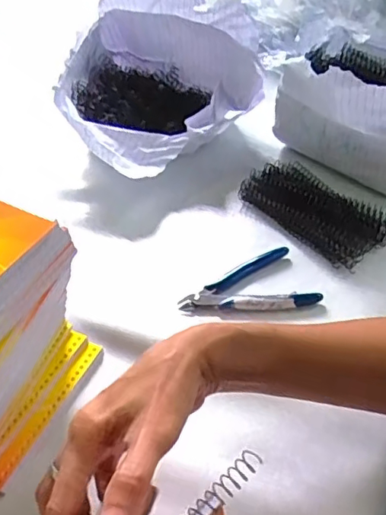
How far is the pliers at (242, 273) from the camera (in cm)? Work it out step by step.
Edge pixels: (177, 305), (323, 295)
Real span parallel to the image plane ~ 13.2 cm
Span in the image = sqrt((323 - 177)**2 + (305 - 295)**2) = 146 px
Focal length ~ 540 px
Distance = focal length * real span / span in the image = 540 * 13.2 / 146 = 48.8 cm
